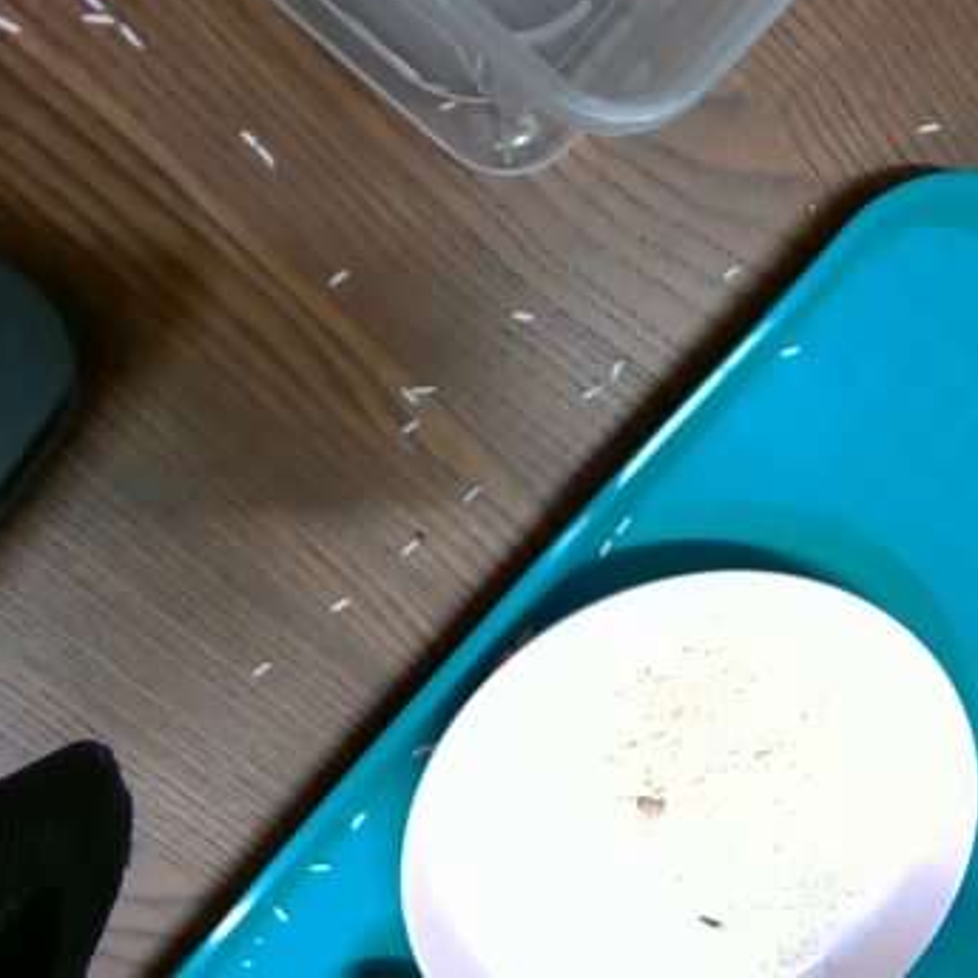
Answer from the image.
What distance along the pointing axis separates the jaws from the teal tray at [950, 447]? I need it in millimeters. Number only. 196
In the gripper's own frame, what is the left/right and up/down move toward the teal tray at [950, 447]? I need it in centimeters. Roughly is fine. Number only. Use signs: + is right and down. (12, 5)
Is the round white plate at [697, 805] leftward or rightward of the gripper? right
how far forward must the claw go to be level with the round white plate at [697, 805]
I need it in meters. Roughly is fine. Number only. 0.15
